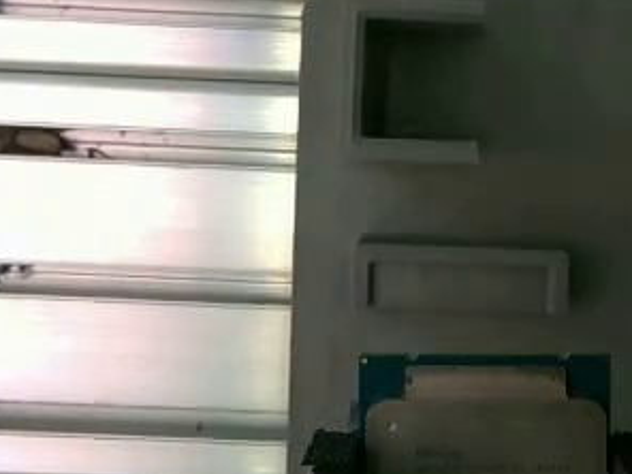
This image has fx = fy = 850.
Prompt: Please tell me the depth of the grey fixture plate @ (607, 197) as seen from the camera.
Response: 0.228 m.

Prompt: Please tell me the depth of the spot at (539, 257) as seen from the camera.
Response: 0.222 m.

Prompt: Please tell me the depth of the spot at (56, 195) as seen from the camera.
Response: 0.253 m.

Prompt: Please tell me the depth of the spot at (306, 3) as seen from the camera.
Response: 0.232 m.

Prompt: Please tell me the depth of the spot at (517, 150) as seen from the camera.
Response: 0.229 m.

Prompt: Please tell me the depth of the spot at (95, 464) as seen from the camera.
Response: 0.264 m.

